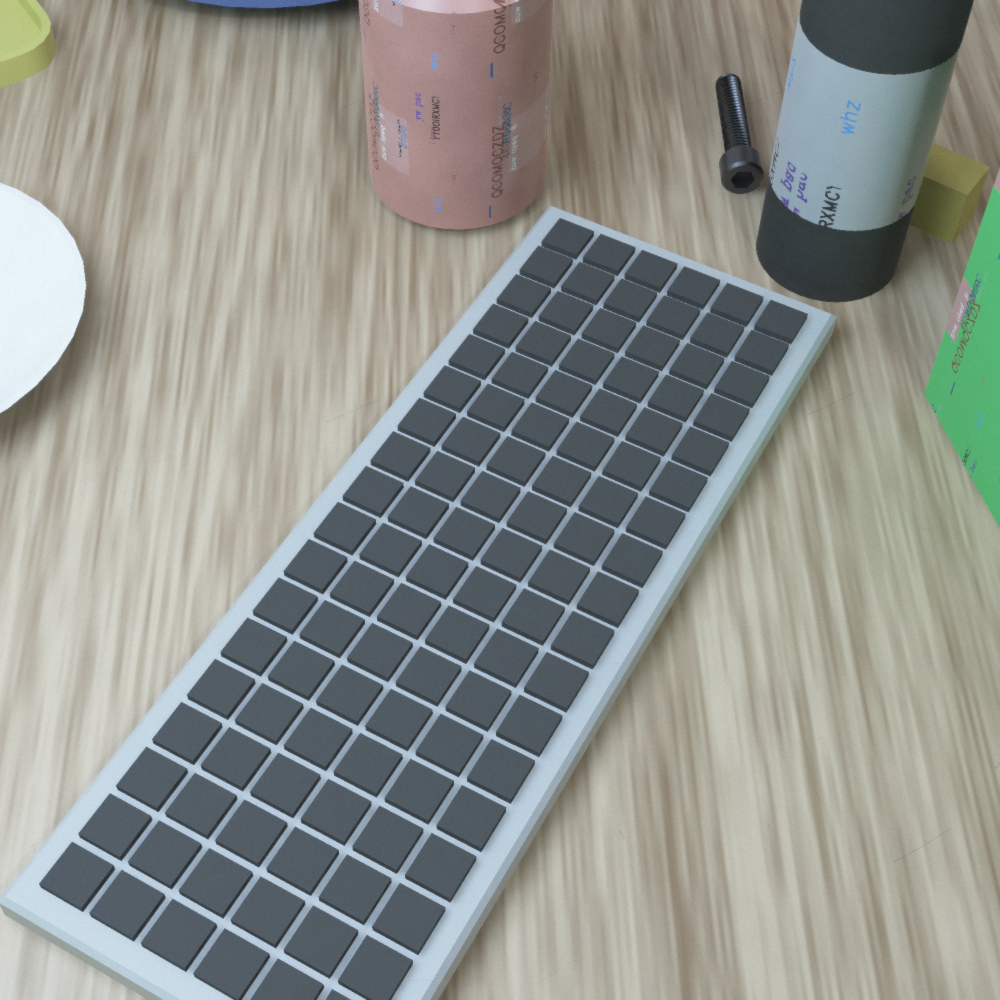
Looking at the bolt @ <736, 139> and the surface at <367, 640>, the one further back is the bolt @ <736, 139>.
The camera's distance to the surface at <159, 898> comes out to forty-nine centimetres.
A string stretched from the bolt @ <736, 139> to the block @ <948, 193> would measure nine centimetres.
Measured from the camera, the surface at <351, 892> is forty-nine centimetres away.
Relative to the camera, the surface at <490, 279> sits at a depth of sixty-eight centimetres.
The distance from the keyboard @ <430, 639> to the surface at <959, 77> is forty centimetres.
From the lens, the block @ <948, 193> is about sixty-eight centimetres away.
